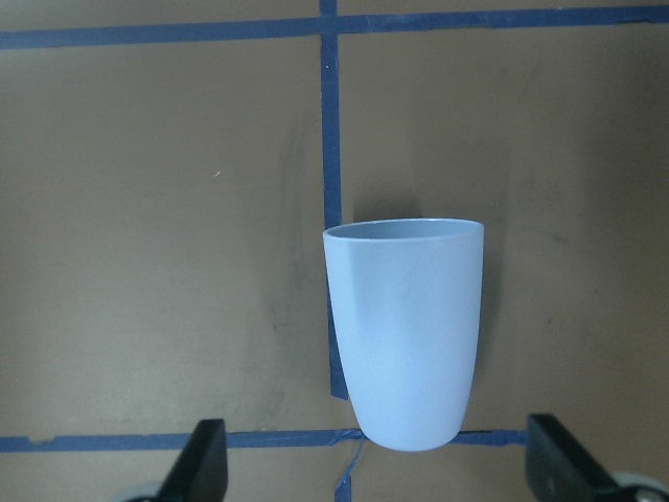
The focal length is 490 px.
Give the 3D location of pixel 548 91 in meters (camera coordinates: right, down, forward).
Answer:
(0.118, -0.090, 0.270)

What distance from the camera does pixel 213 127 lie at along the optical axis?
27.5 centimetres

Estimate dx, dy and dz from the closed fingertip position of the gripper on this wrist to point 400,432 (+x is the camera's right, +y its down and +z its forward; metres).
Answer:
(0.018, 0.027, 0.068)

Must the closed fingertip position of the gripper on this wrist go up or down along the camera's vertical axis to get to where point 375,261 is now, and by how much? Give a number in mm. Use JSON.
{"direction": "up", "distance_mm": 54}

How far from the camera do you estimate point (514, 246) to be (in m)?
0.278

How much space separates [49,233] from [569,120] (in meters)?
0.304

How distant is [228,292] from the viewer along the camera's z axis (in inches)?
11.13

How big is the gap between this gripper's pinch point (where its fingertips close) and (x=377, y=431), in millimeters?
81

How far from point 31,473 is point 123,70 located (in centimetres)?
24.7

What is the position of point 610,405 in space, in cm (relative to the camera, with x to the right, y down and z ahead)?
(16.2, 9.0, 28.5)

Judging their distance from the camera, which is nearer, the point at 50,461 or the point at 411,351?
the point at 411,351

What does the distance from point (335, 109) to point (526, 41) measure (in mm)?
112

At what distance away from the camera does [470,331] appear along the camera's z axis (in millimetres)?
227

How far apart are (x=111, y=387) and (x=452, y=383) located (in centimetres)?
19.9

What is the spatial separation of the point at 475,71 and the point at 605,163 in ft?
0.296

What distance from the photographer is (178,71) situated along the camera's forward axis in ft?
0.894

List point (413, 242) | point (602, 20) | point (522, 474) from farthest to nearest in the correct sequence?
point (522, 474) → point (602, 20) → point (413, 242)

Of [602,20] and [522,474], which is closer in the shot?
[602,20]

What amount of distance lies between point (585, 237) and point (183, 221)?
0.757 feet

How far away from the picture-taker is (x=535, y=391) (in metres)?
0.285

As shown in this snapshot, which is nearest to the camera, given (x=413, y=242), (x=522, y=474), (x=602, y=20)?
(x=413, y=242)

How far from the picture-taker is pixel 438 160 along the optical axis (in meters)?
0.274

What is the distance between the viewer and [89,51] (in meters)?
0.273

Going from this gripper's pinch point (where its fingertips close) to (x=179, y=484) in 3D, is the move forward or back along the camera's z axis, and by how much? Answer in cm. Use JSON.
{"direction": "back", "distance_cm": 5.0}

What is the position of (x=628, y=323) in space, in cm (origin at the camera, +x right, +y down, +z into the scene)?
(17.0, 4.1, 28.0)

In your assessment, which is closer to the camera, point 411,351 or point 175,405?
point 411,351

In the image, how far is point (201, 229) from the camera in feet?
0.918
